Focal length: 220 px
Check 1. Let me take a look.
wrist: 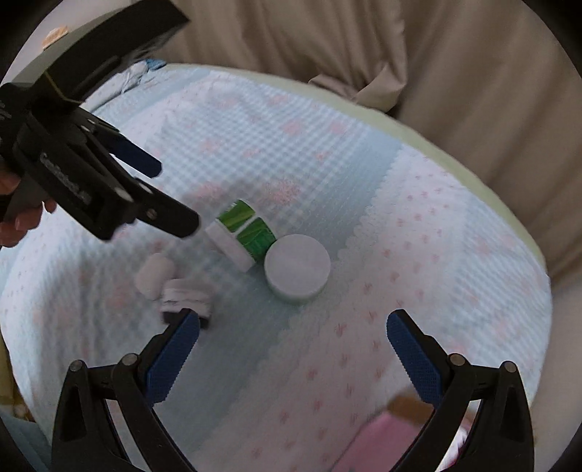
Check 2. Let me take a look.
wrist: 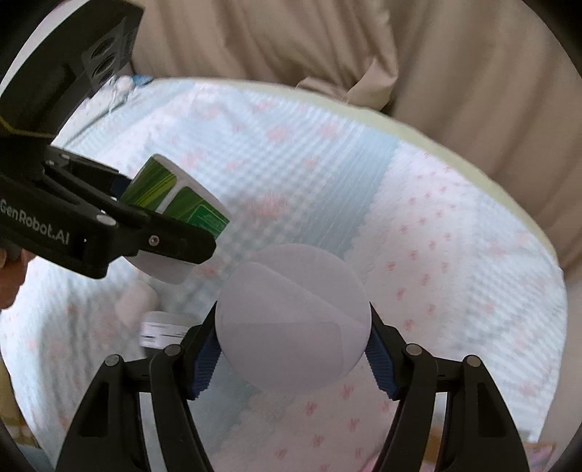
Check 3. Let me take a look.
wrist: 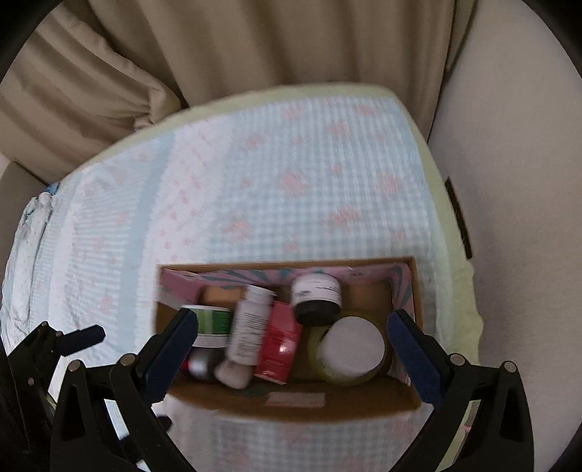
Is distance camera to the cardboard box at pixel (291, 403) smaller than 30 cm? yes
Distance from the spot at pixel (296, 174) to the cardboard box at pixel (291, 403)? Straight line: 34.5 cm.
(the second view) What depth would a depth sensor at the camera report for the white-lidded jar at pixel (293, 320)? It's about 8.6 cm away.
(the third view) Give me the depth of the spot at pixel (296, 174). It's about 37.6 cm away.
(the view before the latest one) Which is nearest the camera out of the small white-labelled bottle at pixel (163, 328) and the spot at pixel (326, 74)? The small white-labelled bottle at pixel (163, 328) is closer.
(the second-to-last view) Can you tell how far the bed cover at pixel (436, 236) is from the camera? It's roughly 25.5 cm from the lens.
